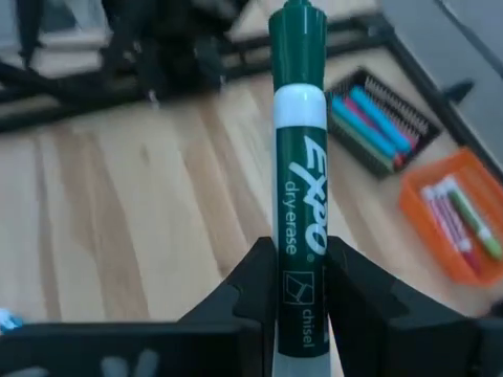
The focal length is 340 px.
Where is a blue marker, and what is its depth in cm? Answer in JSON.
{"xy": [359, 97], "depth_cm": 50.3}
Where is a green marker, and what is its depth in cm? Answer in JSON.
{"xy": [299, 20], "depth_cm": 9.7}
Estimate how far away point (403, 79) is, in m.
0.572
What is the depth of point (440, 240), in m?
0.400
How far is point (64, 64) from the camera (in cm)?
51.9
